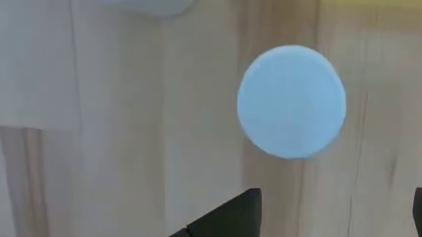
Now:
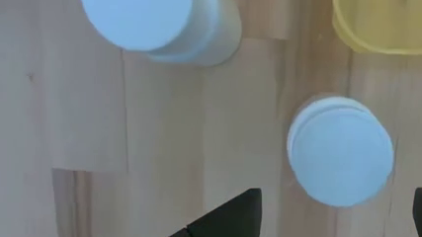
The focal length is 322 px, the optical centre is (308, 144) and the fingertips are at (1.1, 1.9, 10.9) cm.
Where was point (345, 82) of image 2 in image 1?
[311, 37]
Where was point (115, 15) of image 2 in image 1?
out of view
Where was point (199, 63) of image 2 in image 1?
[151, 10]
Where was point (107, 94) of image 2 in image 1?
[55, 43]
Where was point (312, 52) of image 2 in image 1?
[275, 3]
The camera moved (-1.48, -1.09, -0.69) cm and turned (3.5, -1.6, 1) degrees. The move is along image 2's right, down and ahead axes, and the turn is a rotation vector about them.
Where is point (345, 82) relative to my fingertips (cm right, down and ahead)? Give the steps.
In image 1: (311, 37)
Lens distortion: small
Corrected for the turn = (311, 37) rotated by (-3.5, 1.6, -1) degrees = (318, 58)
Disparity in x = 318 − 345 = -27 px
Pixels from centre = 318 − 308 = 10 px
Depth = (focal length × move right − pixels from centre × move ahead) ÷ disparity = (322 × (-1.48) − 10 × (-0.69)) ÷ (-27) = (-476.56 − (-6.9)) ÷ (-27) = -469.66 ÷ (-27) = 17.4 cm
Right of the camera = (x − centre x) × depth ÷ focal length = (345 − 308) × 17.4 ÷ 322 = 2.0 cm
Down from the camera = (y − centre y) × depth ÷ focal length = (82 − 144) × 17.4 ÷ 322 = -3.4 cm
From the fingertips = (right, down, depth) − fingertips = (2.0, -3.4, 17.4) − (1.1, 1.9, 10.9) = (0.9, -5.3, 6.5) cm
Between the fingers? no
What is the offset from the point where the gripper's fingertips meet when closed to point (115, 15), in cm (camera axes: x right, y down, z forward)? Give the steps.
In image 1: out of view, so can't triangulate
Depth by eye ≈ 10.1 cm
Right of the camera = (x − centre x) × depth ÷ focal length = (115 − 308) × 10.1 ÷ 322 = -6.1 cm
Down from the camera = (y − centre y) × depth ÷ focal length = (15 − 144) × 10.1 ÷ 322 = -4.0 cm
From the fingertips = (right, down, depth) − fingertips = (-6.1, -4.0, 10.1) − (1.1, 1.9, 10.9) = (-7.2, -5.9, -0.8) cm
Between the fingers? no
